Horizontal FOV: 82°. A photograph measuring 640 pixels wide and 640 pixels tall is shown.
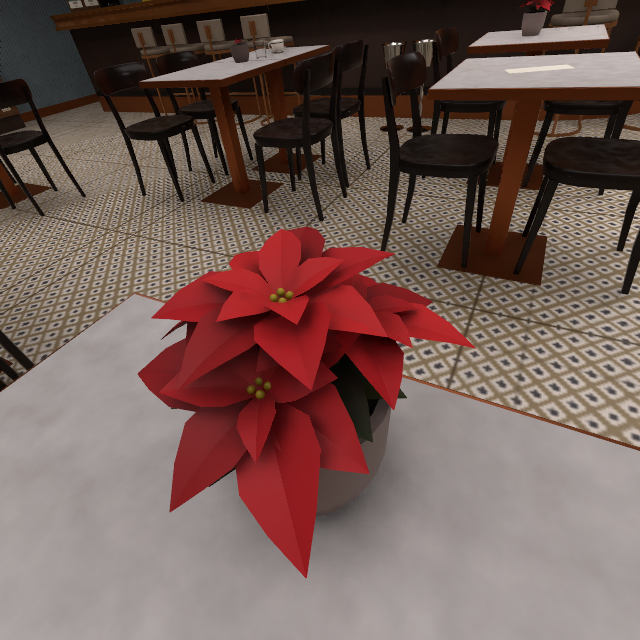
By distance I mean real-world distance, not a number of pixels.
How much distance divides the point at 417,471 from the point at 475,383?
3.502ft

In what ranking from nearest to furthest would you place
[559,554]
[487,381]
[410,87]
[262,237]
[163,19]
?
[559,554], [487,381], [410,87], [262,237], [163,19]

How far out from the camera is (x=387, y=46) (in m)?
3.069

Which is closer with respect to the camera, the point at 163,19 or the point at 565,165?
the point at 565,165

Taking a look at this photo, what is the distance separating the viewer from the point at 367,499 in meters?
0.259

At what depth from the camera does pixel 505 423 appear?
11.54 inches

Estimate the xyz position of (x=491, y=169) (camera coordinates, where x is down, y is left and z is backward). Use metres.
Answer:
(-1.045, -1.191, -2.564)

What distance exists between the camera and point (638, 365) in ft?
4.023

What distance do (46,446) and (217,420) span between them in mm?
252

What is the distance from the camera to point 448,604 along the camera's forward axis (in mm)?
211

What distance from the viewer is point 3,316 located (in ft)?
5.884

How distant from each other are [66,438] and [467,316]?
142.2 cm

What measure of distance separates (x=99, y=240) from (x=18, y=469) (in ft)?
7.879

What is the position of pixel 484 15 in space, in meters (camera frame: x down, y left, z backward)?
(-2.508, -1.355, -3.041)

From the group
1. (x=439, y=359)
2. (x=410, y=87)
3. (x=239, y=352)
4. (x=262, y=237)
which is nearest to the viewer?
(x=239, y=352)

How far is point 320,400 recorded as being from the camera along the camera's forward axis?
15.9 cm

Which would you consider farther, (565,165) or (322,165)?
(322,165)

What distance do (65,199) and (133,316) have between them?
3.222m

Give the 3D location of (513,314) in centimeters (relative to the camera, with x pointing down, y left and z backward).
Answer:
(-2.2, -76.8, -146.6)

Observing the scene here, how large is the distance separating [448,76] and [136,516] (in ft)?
5.384

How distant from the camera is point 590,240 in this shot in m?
1.804

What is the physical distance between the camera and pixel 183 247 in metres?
2.148

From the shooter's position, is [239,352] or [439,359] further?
[439,359]
